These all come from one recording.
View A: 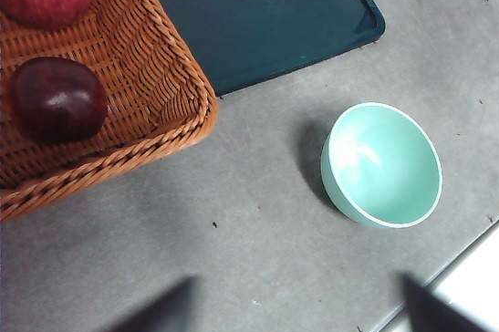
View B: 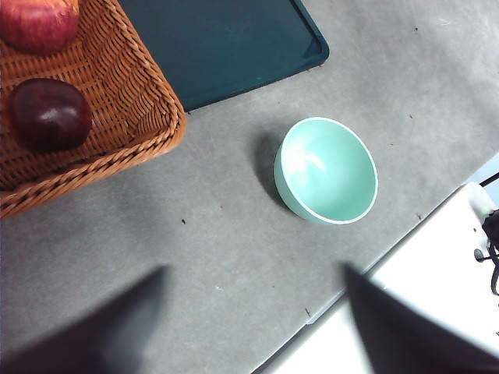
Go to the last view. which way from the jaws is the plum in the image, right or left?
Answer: Left.
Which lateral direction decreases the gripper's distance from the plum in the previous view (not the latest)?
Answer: Left.
